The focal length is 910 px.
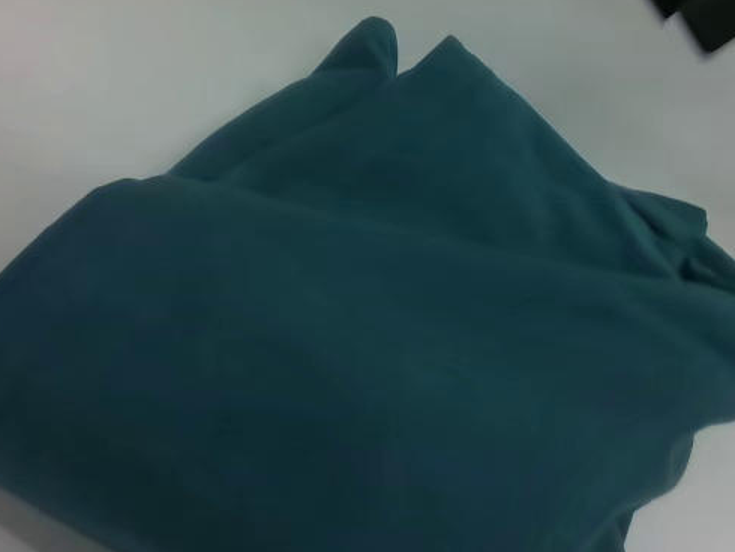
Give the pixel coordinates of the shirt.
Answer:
(342, 360)

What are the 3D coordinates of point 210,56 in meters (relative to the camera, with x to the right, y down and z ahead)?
(-0.072, -0.101, 0.417)

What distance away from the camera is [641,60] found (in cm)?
55.6

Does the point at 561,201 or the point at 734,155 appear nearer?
the point at 561,201

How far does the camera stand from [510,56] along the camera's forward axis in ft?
1.670

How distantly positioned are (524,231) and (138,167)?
15.5cm

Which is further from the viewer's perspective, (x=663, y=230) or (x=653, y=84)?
(x=653, y=84)

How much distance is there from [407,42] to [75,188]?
21.7 centimetres

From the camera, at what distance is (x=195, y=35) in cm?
42.4

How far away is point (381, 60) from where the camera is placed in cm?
41.9

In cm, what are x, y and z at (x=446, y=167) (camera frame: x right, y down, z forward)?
(3.3, -4.5, 38.3)

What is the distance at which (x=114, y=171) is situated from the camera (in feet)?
1.128

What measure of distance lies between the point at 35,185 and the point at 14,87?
0.186ft

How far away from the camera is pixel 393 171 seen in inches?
14.80

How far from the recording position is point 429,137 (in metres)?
0.391

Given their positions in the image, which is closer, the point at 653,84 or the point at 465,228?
the point at 465,228

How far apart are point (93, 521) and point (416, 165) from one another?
0.200 meters

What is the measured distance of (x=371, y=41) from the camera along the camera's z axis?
0.421m
